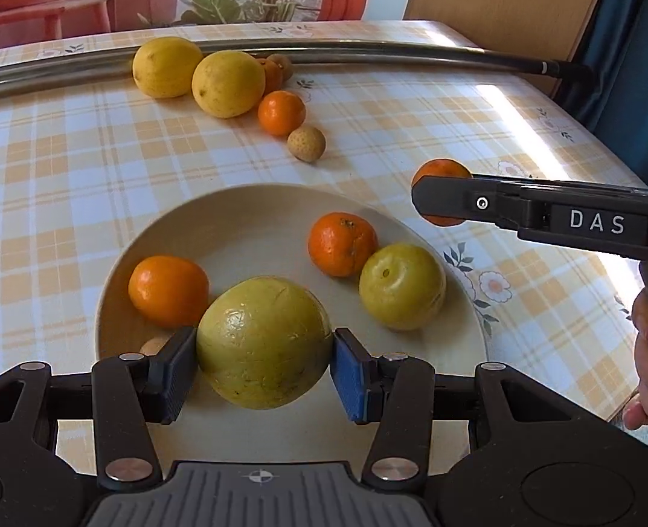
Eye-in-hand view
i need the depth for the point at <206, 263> The point at <206, 263> sits about 0.248 metres away.
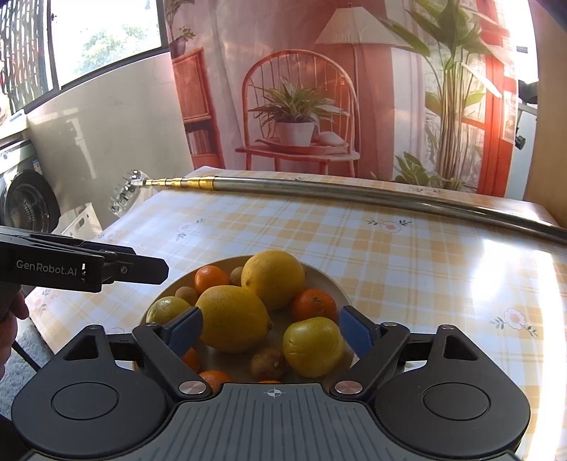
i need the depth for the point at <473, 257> The point at <473, 257> sits about 0.274 metres away.
